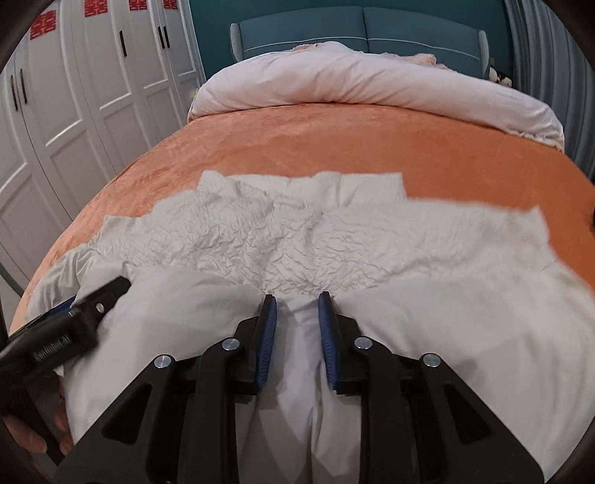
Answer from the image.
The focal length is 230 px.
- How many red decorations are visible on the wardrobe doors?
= Four red decorations.
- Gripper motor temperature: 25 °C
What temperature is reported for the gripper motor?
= The gripper motor temperature is reported as 25 °C.
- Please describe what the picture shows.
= The picture shows black gripper jaws at a piece of white fabric in front of a bed with an orange cover, a rolled pale duvet and a teal headboard, with white wardrobes to the left.
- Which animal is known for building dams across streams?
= The beaver is known for building dams across streams.
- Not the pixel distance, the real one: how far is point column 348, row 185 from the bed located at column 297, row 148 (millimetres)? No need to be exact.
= 216
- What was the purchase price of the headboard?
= The price of the headboard cannot be determined from the photo.
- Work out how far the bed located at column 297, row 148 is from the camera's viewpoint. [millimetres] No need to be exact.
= 409
